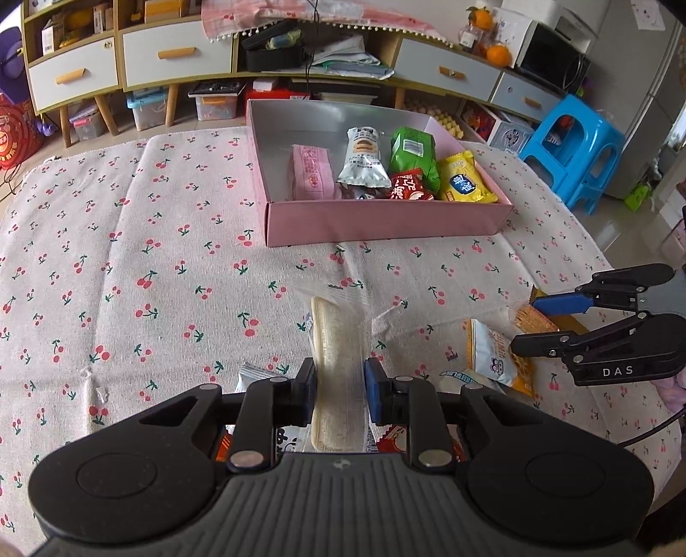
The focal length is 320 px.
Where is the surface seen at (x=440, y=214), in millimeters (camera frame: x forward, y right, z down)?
(266, 88, -67)

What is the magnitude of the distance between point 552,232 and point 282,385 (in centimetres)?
41.2

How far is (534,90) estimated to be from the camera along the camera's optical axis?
3.313 feet

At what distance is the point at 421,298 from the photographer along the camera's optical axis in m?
0.246

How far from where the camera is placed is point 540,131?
1.075m

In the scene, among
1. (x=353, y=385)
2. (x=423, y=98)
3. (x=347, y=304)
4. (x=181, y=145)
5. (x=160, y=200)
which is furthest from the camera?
(x=423, y=98)

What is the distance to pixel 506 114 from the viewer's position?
3.729 ft

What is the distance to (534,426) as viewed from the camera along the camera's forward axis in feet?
0.210

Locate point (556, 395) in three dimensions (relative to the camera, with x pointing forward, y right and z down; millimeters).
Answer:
(215, 184, 88)

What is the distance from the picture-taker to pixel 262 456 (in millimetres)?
61

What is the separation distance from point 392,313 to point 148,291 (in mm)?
179

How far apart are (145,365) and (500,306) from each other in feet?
0.926

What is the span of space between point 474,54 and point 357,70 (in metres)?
0.502

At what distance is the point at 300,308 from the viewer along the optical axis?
21.6 centimetres

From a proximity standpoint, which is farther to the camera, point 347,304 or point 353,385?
point 347,304

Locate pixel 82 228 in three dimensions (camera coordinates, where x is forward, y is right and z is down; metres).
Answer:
(0.217, -0.235, -0.057)

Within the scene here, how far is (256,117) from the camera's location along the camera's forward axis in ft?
1.044

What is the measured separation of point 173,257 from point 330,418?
17.3cm

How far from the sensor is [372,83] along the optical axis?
94.8 centimetres

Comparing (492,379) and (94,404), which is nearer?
(94,404)

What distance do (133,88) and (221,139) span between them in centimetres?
80.3

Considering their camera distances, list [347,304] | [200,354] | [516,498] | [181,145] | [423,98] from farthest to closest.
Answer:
[423,98] > [181,145] > [347,304] > [200,354] > [516,498]

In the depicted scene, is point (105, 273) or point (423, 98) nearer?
point (105, 273)
